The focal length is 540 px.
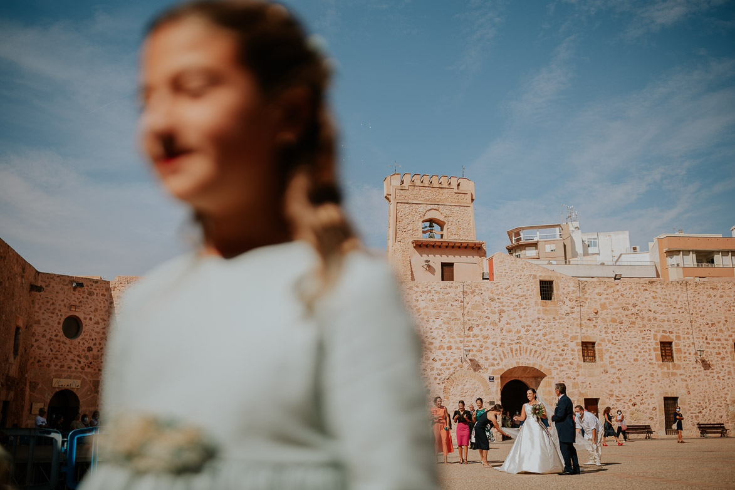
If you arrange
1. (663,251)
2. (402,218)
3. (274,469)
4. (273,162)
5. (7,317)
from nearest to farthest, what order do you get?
1. (274,469)
2. (273,162)
3. (7,317)
4. (402,218)
5. (663,251)

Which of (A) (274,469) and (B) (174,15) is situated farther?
(B) (174,15)

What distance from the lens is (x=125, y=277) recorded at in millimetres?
18031

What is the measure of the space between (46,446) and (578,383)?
1546cm

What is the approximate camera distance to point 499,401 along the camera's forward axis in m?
16.8

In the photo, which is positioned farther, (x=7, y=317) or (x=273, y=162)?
(x=7, y=317)

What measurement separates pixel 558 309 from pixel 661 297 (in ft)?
11.6

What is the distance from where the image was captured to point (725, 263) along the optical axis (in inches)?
1353

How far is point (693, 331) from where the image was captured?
17.9m

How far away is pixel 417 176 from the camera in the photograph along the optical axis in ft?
88.7

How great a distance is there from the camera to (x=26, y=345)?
1488 cm

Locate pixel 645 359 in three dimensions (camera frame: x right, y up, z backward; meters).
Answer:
(8.90, -3.67, -17.45)

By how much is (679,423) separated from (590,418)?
5962 millimetres

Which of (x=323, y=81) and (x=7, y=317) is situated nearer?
(x=323, y=81)

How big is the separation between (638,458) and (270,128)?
482 inches

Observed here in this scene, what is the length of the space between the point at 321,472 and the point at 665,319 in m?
20.0

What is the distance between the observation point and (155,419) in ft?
1.90

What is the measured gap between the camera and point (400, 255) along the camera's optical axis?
24672 mm

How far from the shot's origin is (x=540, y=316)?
17.6m

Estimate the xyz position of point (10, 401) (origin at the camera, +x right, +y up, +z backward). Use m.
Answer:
(-8.88, -3.91, -13.55)

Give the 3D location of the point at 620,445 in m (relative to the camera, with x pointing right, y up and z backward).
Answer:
(7.01, -5.56, -15.11)

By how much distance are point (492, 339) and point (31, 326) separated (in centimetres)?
1349

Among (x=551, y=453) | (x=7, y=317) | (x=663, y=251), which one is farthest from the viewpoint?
(x=663, y=251)
